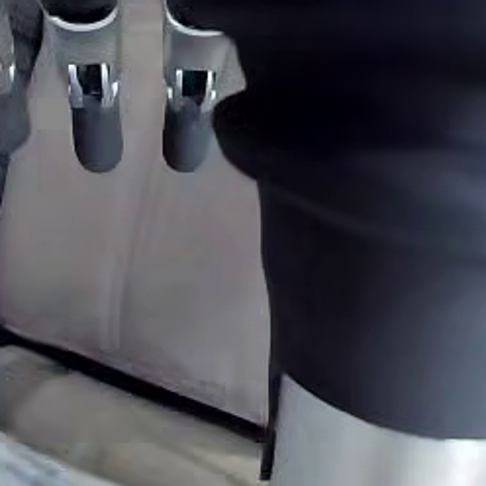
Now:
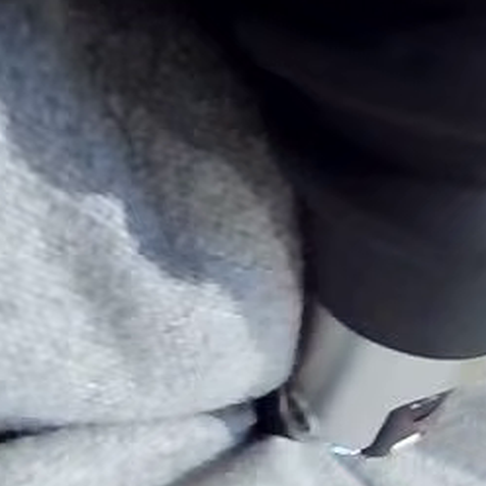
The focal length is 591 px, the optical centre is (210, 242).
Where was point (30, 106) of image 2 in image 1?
out of view
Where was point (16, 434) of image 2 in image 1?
out of view
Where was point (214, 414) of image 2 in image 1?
out of view
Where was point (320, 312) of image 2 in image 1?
on the gripper
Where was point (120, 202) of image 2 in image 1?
out of view
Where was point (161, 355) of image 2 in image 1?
out of view
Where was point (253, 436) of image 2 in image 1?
out of view
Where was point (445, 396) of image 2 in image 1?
on the gripper
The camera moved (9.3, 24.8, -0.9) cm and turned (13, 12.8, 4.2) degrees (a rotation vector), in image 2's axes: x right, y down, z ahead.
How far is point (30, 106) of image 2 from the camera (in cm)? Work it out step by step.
Same point in image 1: out of view, so can't triangulate
Estimated depth ≈ 6.3 cm
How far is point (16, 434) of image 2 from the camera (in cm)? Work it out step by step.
Same point in image 1: out of view, so can't triangulate
Estimated depth ≈ 7.2 cm
